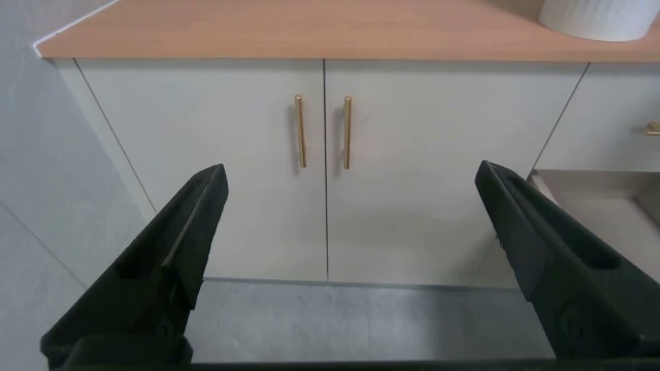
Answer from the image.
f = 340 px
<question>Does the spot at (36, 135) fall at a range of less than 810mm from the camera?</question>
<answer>Yep</answer>
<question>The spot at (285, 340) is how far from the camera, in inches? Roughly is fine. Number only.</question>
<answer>40</answer>
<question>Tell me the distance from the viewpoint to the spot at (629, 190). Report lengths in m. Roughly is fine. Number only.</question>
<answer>0.85</answer>
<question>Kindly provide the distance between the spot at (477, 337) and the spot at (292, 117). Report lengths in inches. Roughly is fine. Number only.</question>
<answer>34</answer>
